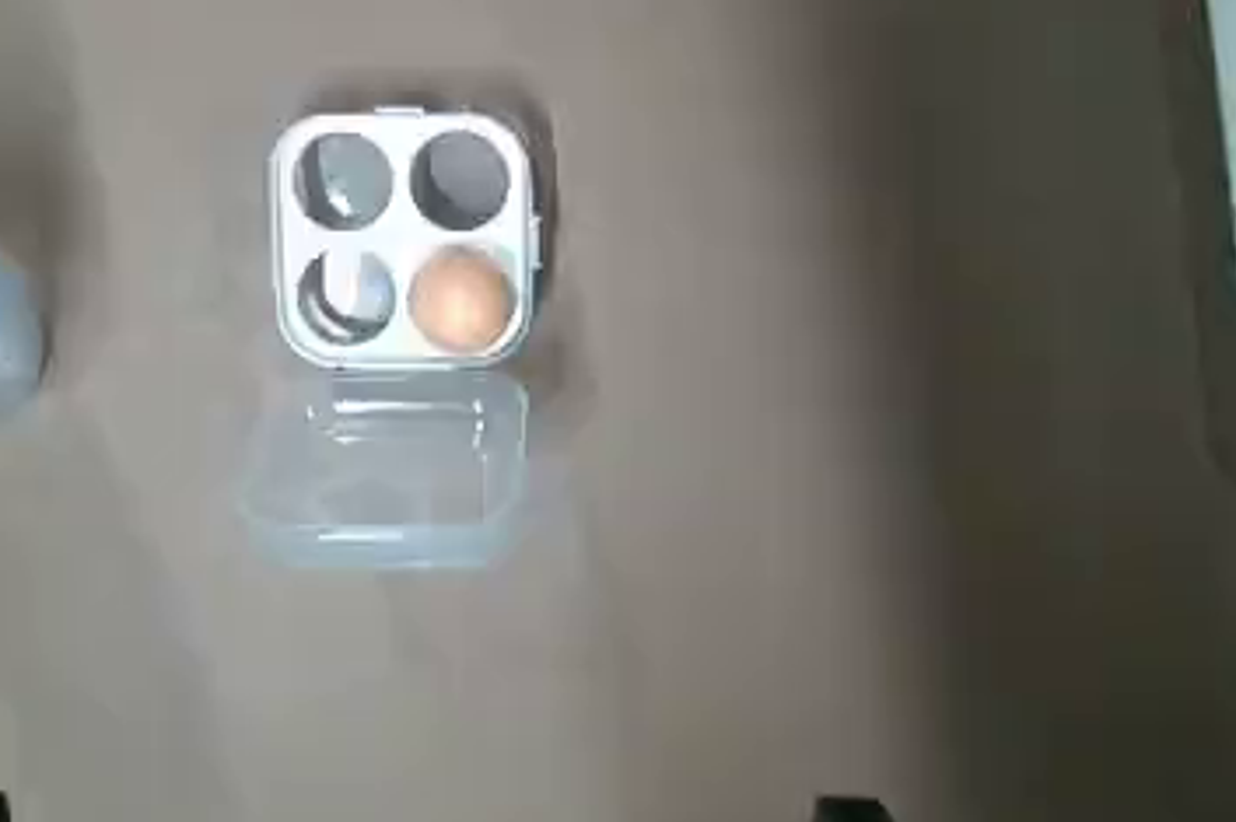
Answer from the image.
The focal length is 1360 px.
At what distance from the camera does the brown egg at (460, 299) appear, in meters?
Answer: ~0.537 meters
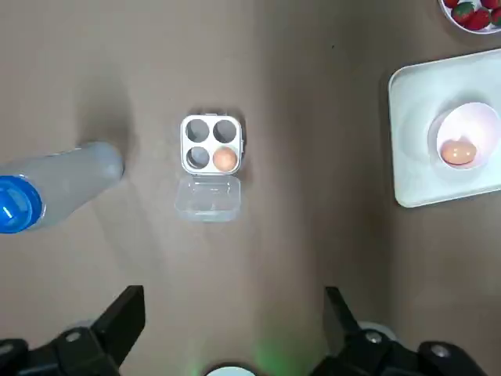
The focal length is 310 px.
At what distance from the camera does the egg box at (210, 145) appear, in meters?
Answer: ~0.529 meters
